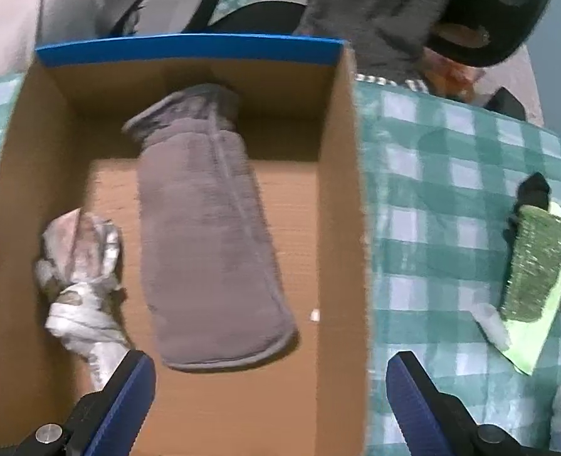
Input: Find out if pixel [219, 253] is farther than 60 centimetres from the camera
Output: No
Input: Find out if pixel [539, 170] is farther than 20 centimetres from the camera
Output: Yes
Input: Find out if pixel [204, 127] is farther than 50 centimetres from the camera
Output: No
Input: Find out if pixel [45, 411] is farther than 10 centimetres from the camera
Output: Yes
